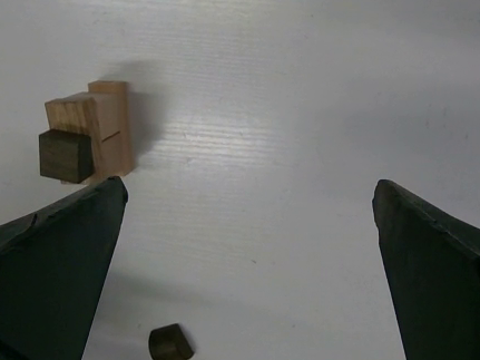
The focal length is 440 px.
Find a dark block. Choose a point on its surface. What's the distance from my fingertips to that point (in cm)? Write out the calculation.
Where the fingertips would meet: pixel (247, 188), depth ≈ 14.9 cm
Dark block: pixel (65, 152), depth ≈ 28.3 cm
Forward = object depth - fingertip depth = 28.3 - 14.9 = 13.4 cm
Right of the fingertips ≈ -12.3 cm
Down from the fingertips ≈ -0.7 cm
Total distance = sqrt(forward^2 + right^2 + down^2) = sqrt(13.4^2 + (-12.3)^2 + (-0.7)^2) = 18.2 cm
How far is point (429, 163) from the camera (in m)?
0.314
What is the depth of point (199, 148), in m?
0.345
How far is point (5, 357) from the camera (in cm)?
8.4
